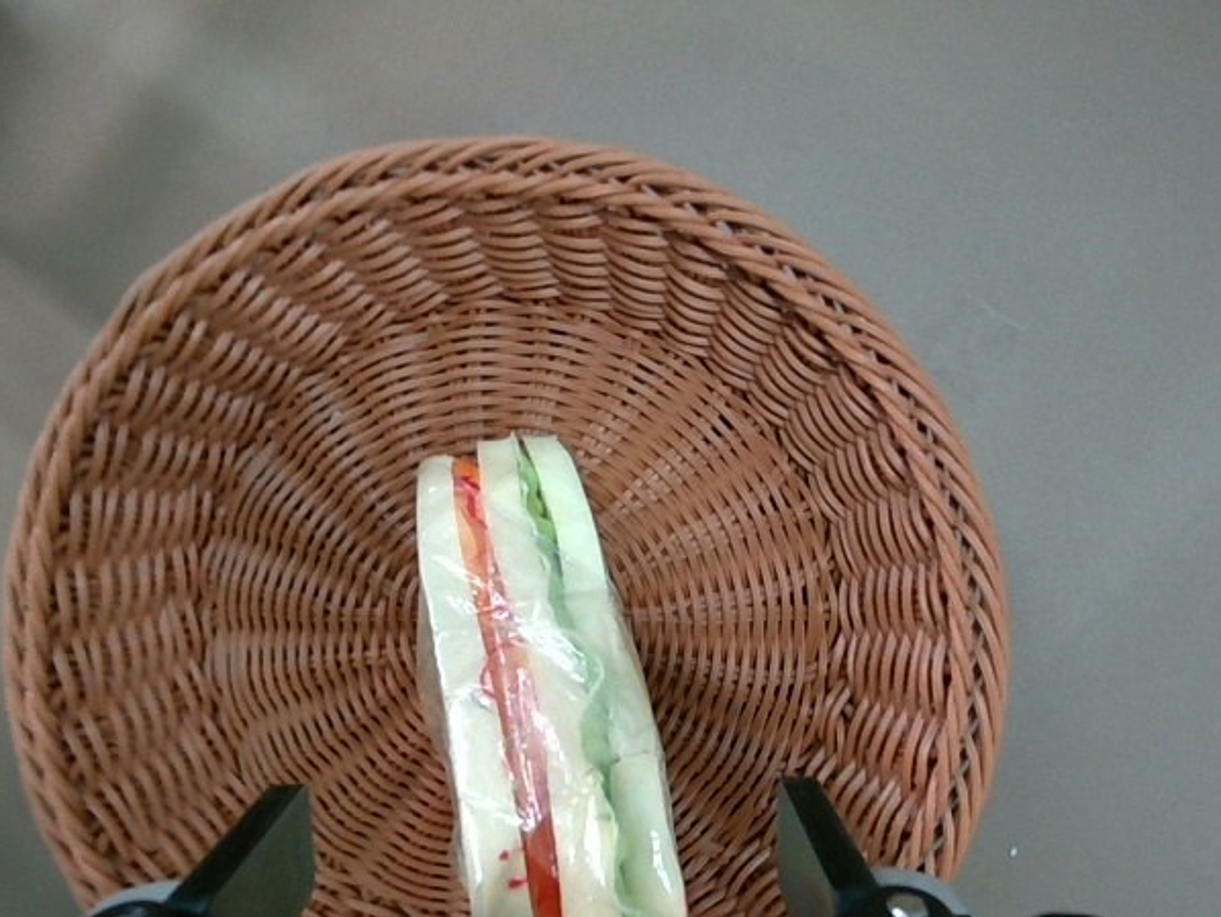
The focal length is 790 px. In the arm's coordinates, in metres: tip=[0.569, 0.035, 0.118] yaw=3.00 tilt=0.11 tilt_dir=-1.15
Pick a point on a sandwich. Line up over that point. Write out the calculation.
Sandwich: at (544, 713)
Spot straight below the gripper: (549, 726)
Offset right in the picture ~ -0.001 m
Offset up in the picture ~ 0.002 m
Picture right, in the arm's axes = (cos(yaw), sin(yaw)) = (cos(3.00), sin(3.00)) = (-0.990, 0.141)
Picture up, in the arm's axes = (-sin(yaw), cos(yaw)) = (-0.141, -0.990)
Move = offset right * picture right + offset up * picture up = -0.001 * (-0.990, 0.141) + 0.002 * (-0.141, -0.990) = (0.001, -0.002) m
Goal = tip + move = (0.569, 0.035) + (0.001, -0.002) = (0.570, 0.033) m
Distance to move = sqrt(0.001**2 + (-0.002)**2) = 0.002 m
Lined up already (within 0.02 m)? 0.002 < 0.02, so yes
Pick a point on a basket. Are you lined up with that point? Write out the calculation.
Basket: at (205, 513)
Spot straight below the gripper: (549, 726)
Offset right in the picture ~ -0.125 m
Offset up in the picture ~ 0.042 m
Picture right, in the arm's axes = (cos(yaw), sin(yaw)) = (cos(3.00), sin(3.00)) = (-0.990, 0.141)
Picture up, in the arm's axes = (-sin(yaw), cos(yaw)) = (-0.141, -0.990)
Move = offset right * picture right + offset up * picture up = -0.125 * (-0.990, 0.141) + 0.042 * (-0.141, -0.990) = (0.118, -0.059) m
Goal = tip + move = (0.569, 0.035) + (0.118, -0.059) = (0.687, -0.024) m
Distance to move = sqrt(0.118**2 + (-0.059)**2) = 0.132 m
Lined up (within 0.02 m)? 0.132 >= 0.02, so no
